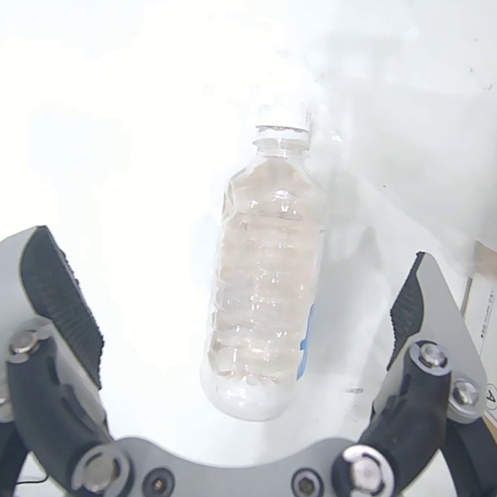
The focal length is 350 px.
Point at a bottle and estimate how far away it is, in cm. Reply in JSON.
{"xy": [274, 204], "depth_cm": 17.9}
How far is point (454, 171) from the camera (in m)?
0.224
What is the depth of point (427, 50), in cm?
21.1
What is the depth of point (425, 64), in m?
0.213
